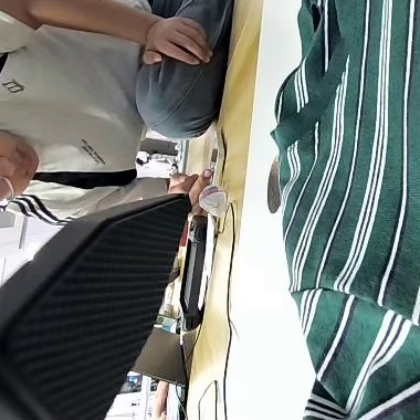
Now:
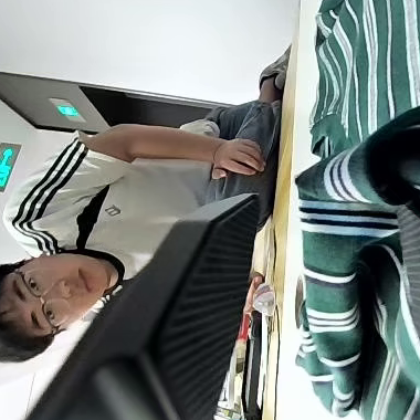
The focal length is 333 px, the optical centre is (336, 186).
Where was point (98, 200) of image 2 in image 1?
out of view
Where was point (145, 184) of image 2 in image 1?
[53, 59]
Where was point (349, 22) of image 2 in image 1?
out of view
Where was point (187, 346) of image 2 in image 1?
on the gripper
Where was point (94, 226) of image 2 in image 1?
out of view
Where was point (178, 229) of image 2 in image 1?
on the gripper
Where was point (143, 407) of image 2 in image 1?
on the gripper
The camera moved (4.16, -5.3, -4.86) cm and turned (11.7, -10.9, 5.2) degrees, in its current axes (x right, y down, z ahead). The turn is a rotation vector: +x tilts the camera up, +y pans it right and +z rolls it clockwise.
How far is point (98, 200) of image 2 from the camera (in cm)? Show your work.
Match in image 1: out of view, so can't triangulate
Depth ≈ 83.4 cm
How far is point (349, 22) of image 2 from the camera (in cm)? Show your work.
Match in image 1: out of view, so can't triangulate
Depth ≈ 24.0 cm
